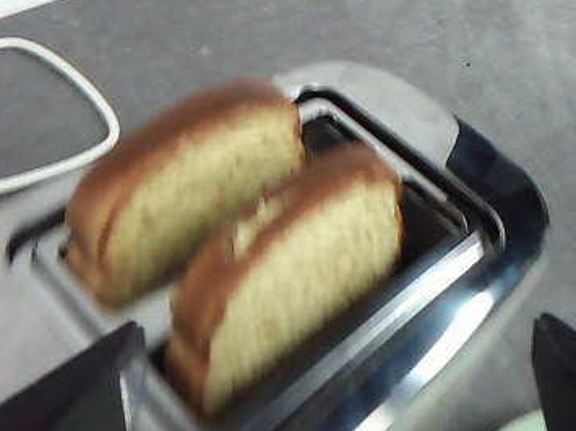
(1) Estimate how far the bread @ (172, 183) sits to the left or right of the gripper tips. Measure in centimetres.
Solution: 6.2 cm to the left
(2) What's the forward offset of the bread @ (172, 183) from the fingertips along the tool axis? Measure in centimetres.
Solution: about 14.1 cm
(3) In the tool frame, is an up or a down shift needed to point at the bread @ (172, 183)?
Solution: down
